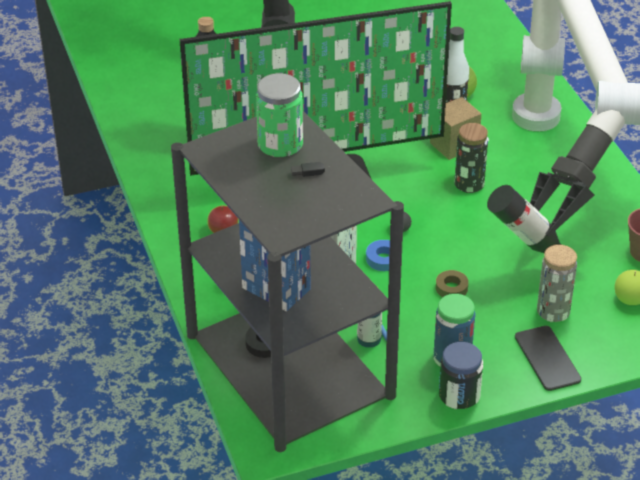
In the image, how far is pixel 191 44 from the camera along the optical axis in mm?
2944

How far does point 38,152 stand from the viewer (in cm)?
452.3

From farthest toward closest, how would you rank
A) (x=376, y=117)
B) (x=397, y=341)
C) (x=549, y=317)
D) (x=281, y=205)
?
(x=376, y=117)
(x=549, y=317)
(x=397, y=341)
(x=281, y=205)

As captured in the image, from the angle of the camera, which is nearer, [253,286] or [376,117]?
[253,286]

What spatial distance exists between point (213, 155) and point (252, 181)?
94 millimetres

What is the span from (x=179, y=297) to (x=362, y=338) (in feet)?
1.204

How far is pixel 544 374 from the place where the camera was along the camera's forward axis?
2.858m

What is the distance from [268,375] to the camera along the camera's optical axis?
2.862 metres

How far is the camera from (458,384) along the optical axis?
9.054 feet

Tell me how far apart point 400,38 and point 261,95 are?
573 millimetres

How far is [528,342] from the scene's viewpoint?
2918 millimetres

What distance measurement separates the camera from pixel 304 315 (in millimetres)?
2663

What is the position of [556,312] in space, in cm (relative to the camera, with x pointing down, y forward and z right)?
(13.3, 294.4, 43.5)

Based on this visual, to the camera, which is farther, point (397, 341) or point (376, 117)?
point (376, 117)

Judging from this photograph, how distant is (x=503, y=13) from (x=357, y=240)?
86.1cm

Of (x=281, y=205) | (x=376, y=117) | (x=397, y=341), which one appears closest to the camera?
(x=281, y=205)

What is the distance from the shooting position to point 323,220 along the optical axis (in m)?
2.508

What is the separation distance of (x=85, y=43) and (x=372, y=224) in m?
0.892

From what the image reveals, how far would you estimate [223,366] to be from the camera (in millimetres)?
2879

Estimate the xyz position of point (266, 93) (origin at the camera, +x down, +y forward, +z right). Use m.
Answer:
(-0.234, 2.550, -0.085)

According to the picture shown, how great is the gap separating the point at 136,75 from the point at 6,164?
106.2 centimetres

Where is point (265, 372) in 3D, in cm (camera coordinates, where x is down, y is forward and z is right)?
(23.8, 286.7, -9.8)
